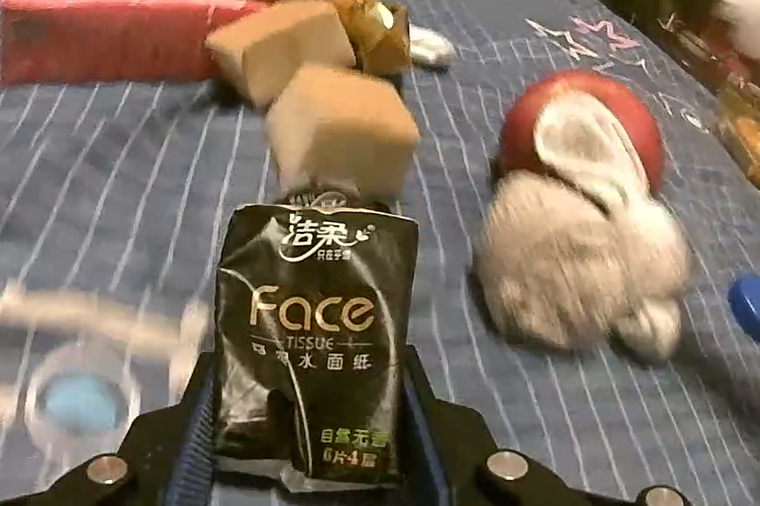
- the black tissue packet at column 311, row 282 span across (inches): 1.7
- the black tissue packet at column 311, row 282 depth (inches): 5.0
